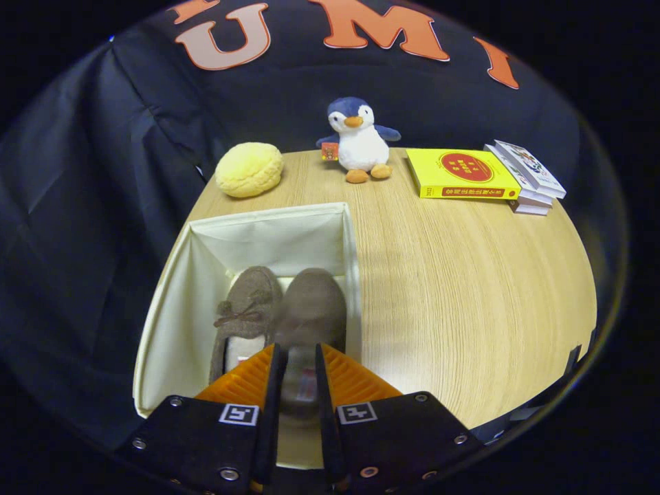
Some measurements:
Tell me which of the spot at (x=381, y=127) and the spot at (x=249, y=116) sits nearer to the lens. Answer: the spot at (x=381, y=127)
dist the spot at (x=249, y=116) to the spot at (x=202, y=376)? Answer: 809 millimetres
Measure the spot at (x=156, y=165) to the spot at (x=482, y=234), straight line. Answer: 1046 millimetres
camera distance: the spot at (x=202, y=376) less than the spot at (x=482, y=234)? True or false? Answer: true
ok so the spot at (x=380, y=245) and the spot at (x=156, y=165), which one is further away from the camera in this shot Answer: the spot at (x=156, y=165)
